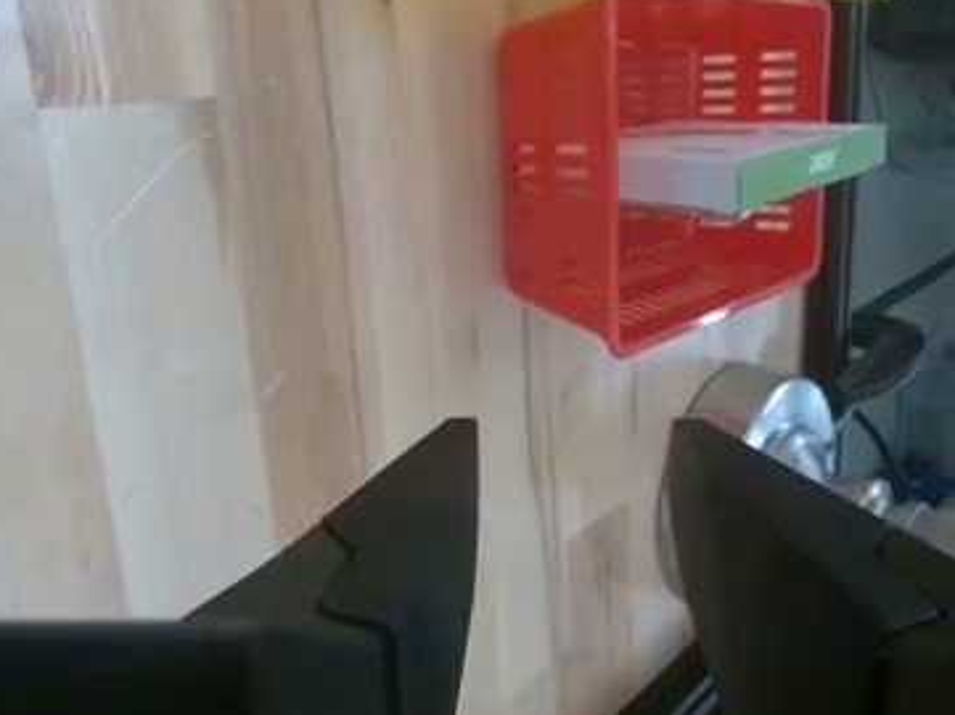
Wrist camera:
- From the fingertips, how far forward (along the gripper axis) is the green-striped packet at (x=757, y=168)? Roughly is fine.
- 0.15 m
- what's the in-plane offset to the green-striped packet at (x=757, y=168) from the tool tip's line
Roughly is fine.
- 0.07 m right; 0.00 m up
- Which direction and how far sideways to align the fingertips with the red basket at (x=665, y=258)? Roughly is fine.
- 0.06 m right
- Is the red basket at (x=665, y=258) beyond where the jaws end up after a 0.5 m advance along their pointing direction?
- no
